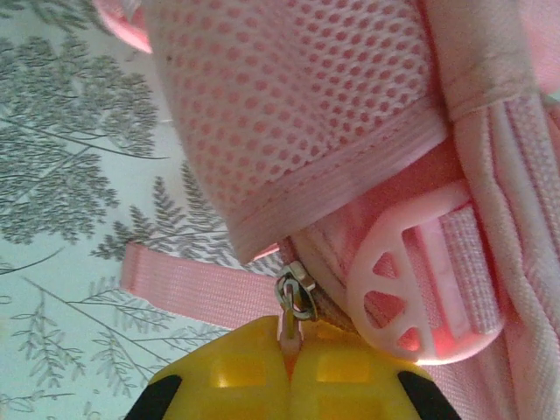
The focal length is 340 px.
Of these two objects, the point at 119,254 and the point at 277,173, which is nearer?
the point at 277,173

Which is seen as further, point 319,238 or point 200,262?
point 200,262

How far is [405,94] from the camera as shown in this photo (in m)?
0.067

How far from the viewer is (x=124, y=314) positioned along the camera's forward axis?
0.188 metres

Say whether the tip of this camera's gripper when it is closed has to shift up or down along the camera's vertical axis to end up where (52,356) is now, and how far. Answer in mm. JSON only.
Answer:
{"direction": "down", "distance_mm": 41}

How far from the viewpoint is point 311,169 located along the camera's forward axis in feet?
0.227

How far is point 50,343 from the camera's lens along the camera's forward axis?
17.4 cm

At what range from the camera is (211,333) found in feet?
0.680

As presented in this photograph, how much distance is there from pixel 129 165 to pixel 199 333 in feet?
0.349

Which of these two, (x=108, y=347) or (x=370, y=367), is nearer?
(x=370, y=367)

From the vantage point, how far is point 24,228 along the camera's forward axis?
0.169 metres

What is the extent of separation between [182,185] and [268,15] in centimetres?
14.3

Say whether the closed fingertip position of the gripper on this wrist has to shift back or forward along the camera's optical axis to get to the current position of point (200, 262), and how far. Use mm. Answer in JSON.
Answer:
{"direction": "forward", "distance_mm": 108}

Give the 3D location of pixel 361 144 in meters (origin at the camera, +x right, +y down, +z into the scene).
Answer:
(0.016, -0.013, 0.069)

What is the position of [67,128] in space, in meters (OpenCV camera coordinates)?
(-0.111, -0.043, 0.175)

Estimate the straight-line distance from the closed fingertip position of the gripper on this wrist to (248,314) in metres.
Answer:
0.110

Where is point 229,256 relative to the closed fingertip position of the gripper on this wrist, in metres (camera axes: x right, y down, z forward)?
(-0.034, -0.006, 0.115)

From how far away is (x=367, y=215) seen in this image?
7.2 cm

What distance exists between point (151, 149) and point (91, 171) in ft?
0.109

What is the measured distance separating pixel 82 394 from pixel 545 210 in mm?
219

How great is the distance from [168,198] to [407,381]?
16.5cm

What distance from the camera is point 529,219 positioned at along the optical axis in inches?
2.44

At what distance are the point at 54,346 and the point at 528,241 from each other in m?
0.209

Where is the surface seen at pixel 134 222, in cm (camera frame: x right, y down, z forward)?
(-8.3, 0.7, 18.9)

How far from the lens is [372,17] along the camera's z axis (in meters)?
0.068
